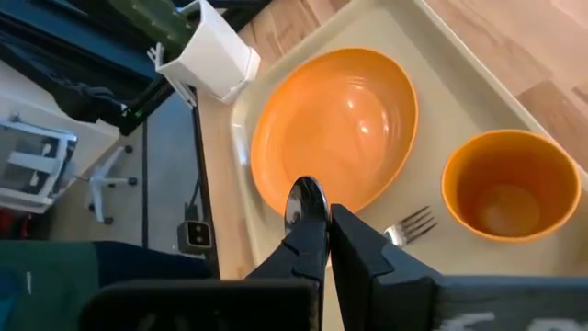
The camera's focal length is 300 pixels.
[INFO] camera depth of the silver bowl at (305, 197): 0.1 meters
[INFO] excess range of the spot at pixel (99, 232) relative to the spot at pixel (534, 179): 2.3 meters
[INFO] 3D dist the spot at pixel (566, 168) to the silver bowl at (305, 197): 0.2 meters
[INFO] the spot at pixel (33, 130) farther than the spot at pixel (566, 168) by: 2.0 meters
[INFO] farther of the spot at pixel (448, 100) and the spot at pixel (165, 154): the spot at pixel (165, 154)
[INFO] the spot at pixel (99, 232) ↔ the spot at pixel (134, 176) distance: 0.6 meters
[INFO] the spot at pixel (134, 176) observed depth: 2.6 meters
